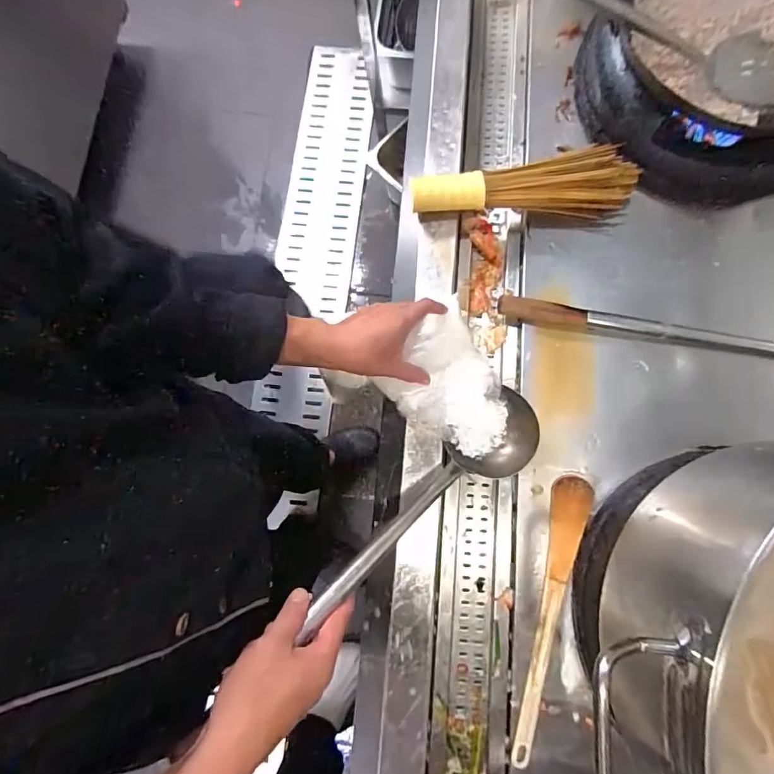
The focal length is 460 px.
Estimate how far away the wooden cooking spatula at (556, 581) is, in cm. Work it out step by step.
Edges: (571, 473), (525, 769)
Physical size: about 37.0 cm
Size in the image = sqrt((571 - 525)^2 + (769 - 473)^2) = 300 px
Depth = focal length * physical size / size in the image = 460 * 37.0 / 300 = 56.7 cm
